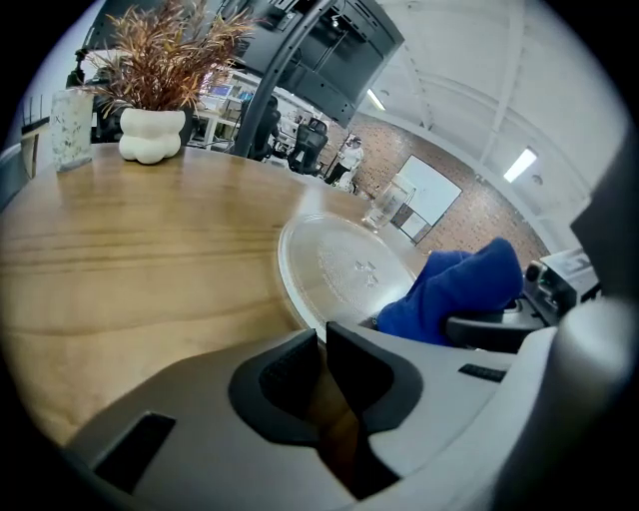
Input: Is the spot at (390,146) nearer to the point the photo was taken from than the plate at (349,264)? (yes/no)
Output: No.
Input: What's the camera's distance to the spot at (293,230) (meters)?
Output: Around 0.19 m.
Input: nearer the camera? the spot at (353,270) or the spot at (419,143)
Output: The spot at (353,270).
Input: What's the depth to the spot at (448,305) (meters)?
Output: Around 0.10 m.
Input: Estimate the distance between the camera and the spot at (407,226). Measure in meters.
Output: Around 3.10 m.
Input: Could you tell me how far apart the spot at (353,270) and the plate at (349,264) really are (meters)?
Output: Around 0.01 m.
